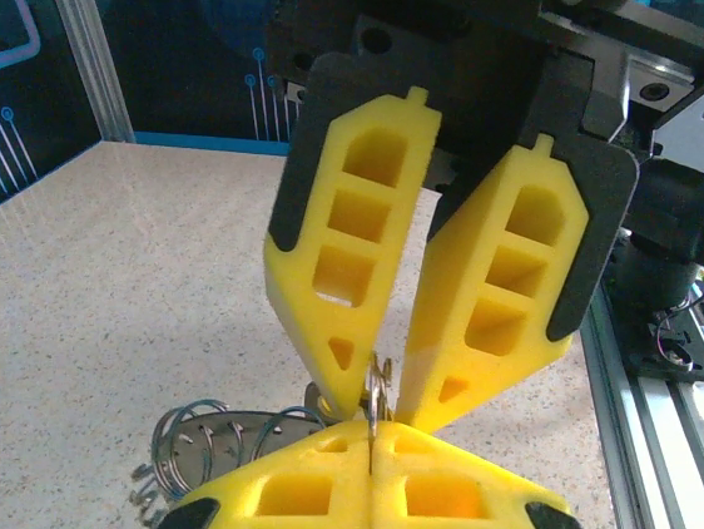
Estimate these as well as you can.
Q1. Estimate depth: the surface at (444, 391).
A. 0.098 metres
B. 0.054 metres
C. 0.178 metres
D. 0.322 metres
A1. A. 0.098 metres

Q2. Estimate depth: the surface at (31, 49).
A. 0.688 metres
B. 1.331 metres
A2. A. 0.688 metres

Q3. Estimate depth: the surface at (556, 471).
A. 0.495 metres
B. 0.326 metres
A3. B. 0.326 metres

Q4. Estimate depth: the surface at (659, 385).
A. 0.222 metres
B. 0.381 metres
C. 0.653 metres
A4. B. 0.381 metres

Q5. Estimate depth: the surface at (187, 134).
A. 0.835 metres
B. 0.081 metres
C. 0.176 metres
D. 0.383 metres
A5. A. 0.835 metres

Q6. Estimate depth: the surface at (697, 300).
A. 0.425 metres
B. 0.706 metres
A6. A. 0.425 metres

